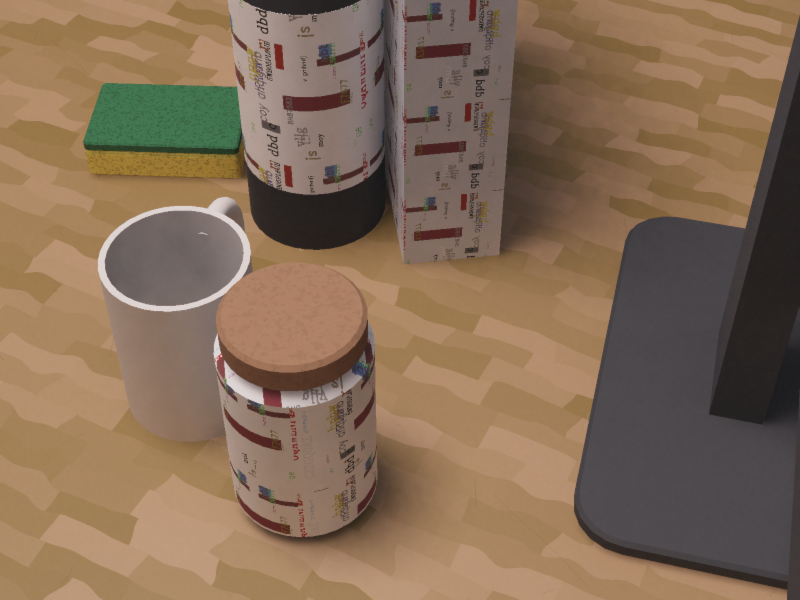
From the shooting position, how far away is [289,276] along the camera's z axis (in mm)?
543

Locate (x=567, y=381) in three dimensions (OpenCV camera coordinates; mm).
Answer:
(83, 40, 656)

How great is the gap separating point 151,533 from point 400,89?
0.788ft

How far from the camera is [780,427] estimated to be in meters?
0.623

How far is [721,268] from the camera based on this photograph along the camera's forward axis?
27.44 inches

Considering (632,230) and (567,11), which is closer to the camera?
(632,230)

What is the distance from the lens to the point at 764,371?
0.599 meters

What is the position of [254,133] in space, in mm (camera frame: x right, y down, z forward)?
(-74, -85, 679)

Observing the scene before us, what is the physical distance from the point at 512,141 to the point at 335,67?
0.583ft

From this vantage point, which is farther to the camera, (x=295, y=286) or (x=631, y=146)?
(x=631, y=146)

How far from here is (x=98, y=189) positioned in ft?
2.479

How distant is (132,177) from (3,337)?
0.134m

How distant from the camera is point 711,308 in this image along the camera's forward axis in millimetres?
677

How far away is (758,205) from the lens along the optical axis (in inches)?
22.13

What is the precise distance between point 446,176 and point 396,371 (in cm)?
10.2

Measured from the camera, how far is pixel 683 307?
67.7cm

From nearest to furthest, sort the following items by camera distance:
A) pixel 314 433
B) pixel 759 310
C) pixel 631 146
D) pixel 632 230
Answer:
1. pixel 314 433
2. pixel 759 310
3. pixel 632 230
4. pixel 631 146

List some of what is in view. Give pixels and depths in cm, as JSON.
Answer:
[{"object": "jar", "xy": [298, 397], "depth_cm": 52.1}]
